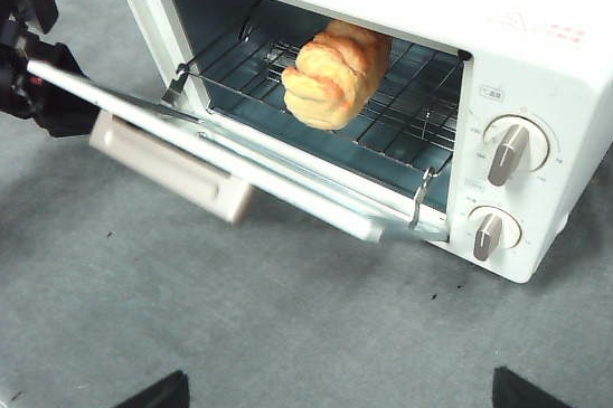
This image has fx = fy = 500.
Prompt: On the wrist camera, does the arm need to shift up or down to be pointed dead at the oven at x=555, y=65? Tell me briefly.
Response: I'd say up.

Prompt: What distance is the oven at x=555, y=65 from the camera at? (in meters) Tell me briefly.
Response: Roughly 0.237 meters from the viewpoint.

Prompt: How far should the hand move laterally to line up with the oven at x=555, y=65? (in meters) Tell me briefly.
Response: My estimate is 0.100 meters to the right.

